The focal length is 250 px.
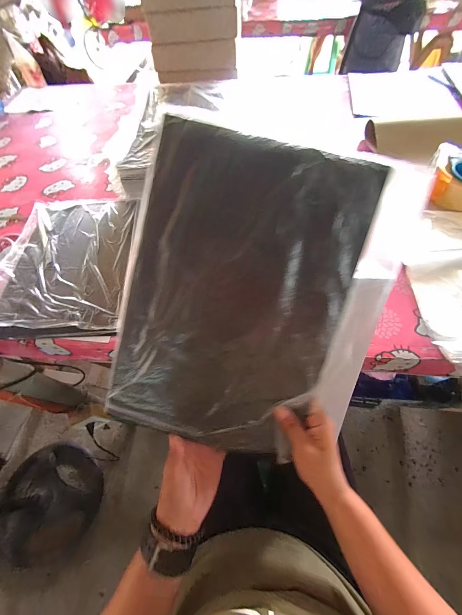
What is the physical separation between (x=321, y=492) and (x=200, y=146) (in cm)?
40.6

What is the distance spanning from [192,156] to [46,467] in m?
1.392

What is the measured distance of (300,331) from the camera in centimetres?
28.2

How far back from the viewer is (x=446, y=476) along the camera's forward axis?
107.7 cm

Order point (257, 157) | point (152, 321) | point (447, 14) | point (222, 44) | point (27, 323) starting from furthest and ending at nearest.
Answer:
point (447, 14) > point (222, 44) > point (27, 323) > point (152, 321) > point (257, 157)

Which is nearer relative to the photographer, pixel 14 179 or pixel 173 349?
pixel 173 349

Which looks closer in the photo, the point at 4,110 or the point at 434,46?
the point at 4,110

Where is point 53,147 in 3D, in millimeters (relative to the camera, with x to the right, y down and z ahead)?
(-595, -535, 822)

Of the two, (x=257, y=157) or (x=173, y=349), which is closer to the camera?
(x=257, y=157)

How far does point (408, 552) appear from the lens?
3.195 ft

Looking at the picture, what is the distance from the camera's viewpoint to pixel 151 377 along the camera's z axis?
1.040 feet

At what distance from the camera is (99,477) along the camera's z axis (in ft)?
3.523

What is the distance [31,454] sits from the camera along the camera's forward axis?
1099 millimetres

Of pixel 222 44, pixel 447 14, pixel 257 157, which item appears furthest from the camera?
pixel 447 14

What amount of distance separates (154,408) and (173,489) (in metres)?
0.095

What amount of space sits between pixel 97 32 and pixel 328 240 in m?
2.224

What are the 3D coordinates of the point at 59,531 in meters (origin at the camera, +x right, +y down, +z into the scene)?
(-0.689, 0.904, 0.989)

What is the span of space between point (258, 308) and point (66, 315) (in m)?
0.395

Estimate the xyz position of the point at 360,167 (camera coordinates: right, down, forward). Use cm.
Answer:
(13.3, -14.4, 25.3)

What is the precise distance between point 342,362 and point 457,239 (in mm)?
464

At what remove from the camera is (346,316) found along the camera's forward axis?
11.03 inches

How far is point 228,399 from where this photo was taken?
1.024 ft

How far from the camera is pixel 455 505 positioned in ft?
3.488
